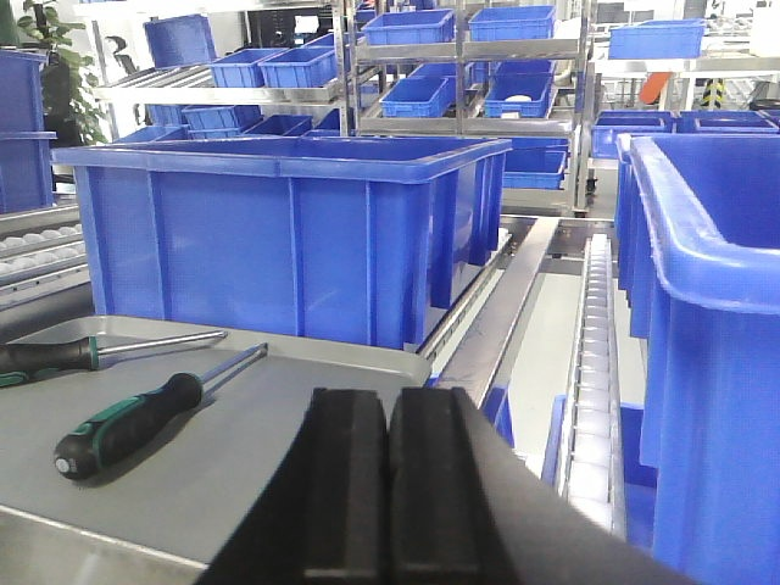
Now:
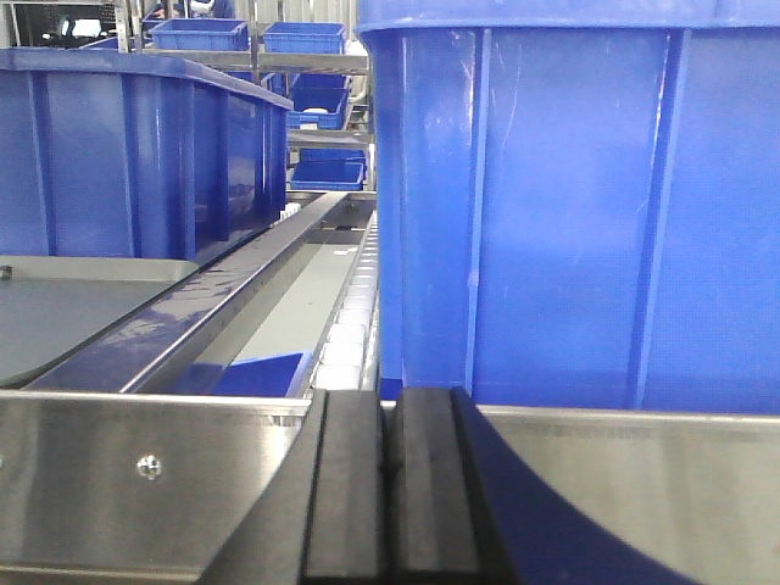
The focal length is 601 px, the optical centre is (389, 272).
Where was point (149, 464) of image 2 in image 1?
out of view
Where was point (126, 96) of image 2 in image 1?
[372, 198]
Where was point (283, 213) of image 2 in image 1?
[495, 252]
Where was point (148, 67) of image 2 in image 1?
[393, 175]
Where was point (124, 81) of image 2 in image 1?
[371, 184]
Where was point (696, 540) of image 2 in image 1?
out of view
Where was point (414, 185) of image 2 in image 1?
[718, 440]
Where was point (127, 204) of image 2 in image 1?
[367, 296]
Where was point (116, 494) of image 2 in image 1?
out of view
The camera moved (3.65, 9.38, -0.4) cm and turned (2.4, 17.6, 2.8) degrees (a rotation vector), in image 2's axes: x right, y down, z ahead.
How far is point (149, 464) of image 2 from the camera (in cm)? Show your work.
In image 1: out of view, so can't triangulate
Estimated depth ≈ 22.9 cm
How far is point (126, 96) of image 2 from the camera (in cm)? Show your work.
In image 1: (372, 198)
Lens distortion: small
With the camera's turn undone = (372, 198) rotated by (-2.4, -17.6, -2.8) degrees = (177, 226)
Shift in y = 226 - 96 = 130 px
Pixels from centre = 226 - 272 = -46 px
Depth = (focal length × move down - pixels from centre × move ahead) / shift = (601 × 9.38 - (-46) × (-0.4)) / 130 = (5637.38 - 18.4) / 130 = 5618.98 / 130 = 43.2 cm
